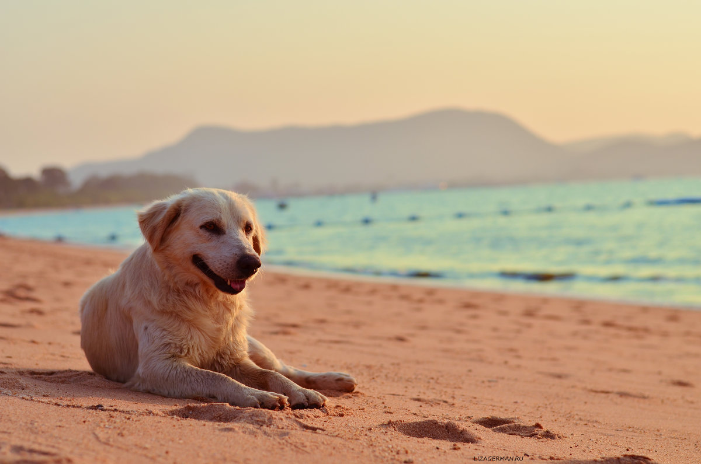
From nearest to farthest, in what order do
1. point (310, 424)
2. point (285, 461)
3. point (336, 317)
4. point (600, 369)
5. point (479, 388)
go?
1. point (285, 461)
2. point (310, 424)
3. point (479, 388)
4. point (600, 369)
5. point (336, 317)

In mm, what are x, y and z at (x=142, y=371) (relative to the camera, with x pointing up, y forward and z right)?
(-913, 4059, -1362)

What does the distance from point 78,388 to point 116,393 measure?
0.27 metres

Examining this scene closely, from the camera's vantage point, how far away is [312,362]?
5.75 meters

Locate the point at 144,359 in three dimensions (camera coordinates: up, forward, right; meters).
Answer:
(-0.83, 4.07, -1.35)

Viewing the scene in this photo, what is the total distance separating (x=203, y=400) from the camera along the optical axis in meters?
3.80

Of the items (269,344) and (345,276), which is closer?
(269,344)

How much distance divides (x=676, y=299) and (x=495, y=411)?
1013 centimetres

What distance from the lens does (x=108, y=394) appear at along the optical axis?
12.5ft

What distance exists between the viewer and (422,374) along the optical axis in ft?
18.1

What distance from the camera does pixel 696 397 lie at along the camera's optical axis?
5367 mm

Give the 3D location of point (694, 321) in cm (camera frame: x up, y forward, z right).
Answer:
(-146, 1004, 556)

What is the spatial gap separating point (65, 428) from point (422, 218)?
48.3m

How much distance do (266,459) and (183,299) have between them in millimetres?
1906

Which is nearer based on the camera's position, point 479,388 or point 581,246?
point 479,388

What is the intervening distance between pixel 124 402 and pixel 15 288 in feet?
22.4

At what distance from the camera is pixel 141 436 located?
2.65 meters

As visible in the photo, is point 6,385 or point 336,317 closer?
point 6,385

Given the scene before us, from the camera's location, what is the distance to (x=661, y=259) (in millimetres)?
18703

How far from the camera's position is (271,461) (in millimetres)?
2496

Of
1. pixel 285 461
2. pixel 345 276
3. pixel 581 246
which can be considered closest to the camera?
pixel 285 461

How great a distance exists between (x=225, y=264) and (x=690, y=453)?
303 cm

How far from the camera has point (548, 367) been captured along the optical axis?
6.28 meters
